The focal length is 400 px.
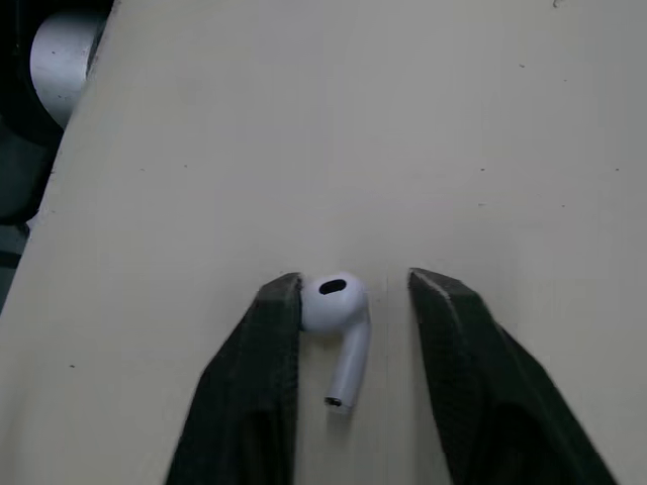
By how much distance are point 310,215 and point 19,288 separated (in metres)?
0.083

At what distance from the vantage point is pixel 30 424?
0.325 ft

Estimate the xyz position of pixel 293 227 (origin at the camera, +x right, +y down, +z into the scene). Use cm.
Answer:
(-0.9, -0.4, 10.7)

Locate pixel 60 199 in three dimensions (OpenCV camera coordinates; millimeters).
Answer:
(-78, -13, 115)

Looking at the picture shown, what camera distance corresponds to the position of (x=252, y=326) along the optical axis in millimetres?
74

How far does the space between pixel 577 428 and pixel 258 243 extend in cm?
7.9

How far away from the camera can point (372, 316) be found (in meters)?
0.099

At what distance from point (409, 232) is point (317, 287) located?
0.030 meters

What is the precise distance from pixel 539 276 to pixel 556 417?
49 millimetres

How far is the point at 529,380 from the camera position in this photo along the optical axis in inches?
2.51

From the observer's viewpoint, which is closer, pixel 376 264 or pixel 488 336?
pixel 488 336

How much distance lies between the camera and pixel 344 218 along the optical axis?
10.7 cm

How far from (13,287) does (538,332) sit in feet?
0.461

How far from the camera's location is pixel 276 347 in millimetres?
71

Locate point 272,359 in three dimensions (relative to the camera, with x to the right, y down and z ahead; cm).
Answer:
(-0.9, 2.0, 6.9)

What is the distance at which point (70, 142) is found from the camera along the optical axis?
0.393ft

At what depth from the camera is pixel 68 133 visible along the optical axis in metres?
0.121

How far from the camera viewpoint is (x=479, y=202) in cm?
10.6

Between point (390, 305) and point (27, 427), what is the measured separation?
3.81 inches

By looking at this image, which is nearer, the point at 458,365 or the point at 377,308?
the point at 458,365

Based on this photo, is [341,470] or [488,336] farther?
[341,470]
